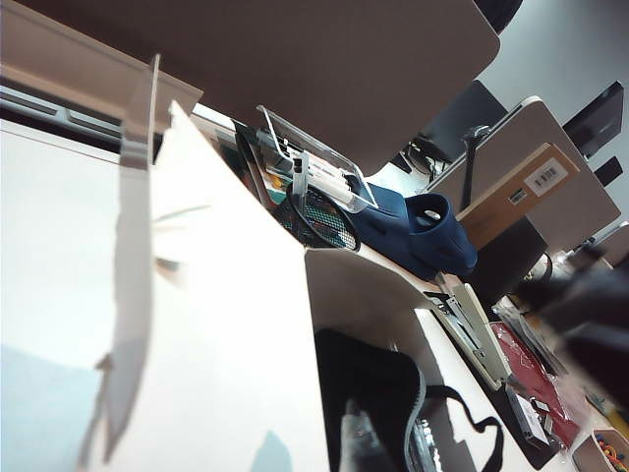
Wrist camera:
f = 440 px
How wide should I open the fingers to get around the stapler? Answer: 5.4 centimetres
